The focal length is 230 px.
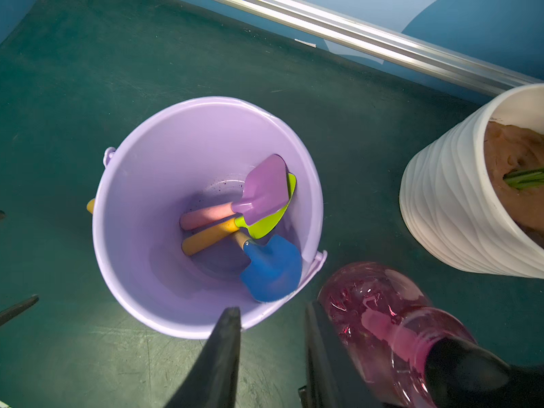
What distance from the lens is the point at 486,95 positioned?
405 millimetres

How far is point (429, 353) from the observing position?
179 mm

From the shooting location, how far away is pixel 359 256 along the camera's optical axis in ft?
1.266

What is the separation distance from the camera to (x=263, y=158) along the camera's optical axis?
29.3cm

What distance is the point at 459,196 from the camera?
267 millimetres

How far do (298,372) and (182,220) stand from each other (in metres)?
0.266

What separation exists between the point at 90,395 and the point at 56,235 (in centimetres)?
22.8

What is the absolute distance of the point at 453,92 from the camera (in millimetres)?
449

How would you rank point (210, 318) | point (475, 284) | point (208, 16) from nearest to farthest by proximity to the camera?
point (210, 318) → point (475, 284) → point (208, 16)

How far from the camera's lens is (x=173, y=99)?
1.411 ft

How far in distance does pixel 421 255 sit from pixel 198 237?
0.360 m

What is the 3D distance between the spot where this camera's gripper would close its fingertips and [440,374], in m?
0.147

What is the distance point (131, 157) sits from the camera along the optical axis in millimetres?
223

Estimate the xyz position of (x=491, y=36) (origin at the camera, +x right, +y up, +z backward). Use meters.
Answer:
(0.333, 0.237, -0.348)

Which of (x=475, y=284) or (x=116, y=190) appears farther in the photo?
(x=475, y=284)

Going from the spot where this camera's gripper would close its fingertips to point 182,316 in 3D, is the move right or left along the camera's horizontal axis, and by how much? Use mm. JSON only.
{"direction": "left", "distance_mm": 75}

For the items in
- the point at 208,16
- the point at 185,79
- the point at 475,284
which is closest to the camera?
the point at 475,284

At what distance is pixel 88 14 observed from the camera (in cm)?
46.6

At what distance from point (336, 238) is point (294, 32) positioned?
1.298 feet

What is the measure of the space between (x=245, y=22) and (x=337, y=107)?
0.895 ft

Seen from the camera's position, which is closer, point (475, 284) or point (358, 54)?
point (475, 284)

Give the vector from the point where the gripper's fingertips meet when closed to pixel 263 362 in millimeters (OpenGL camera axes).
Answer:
(-10, -169, -246)

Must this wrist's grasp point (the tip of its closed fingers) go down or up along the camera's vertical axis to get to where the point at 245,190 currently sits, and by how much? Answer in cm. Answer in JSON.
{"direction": "up", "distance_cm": 6.3}

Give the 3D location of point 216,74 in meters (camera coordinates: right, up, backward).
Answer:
(-0.113, 0.246, -0.448)

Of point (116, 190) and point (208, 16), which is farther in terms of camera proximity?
point (208, 16)

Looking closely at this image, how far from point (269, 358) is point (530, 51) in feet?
1.895

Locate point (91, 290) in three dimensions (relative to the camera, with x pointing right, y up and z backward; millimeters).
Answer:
(-281, -124, -349)
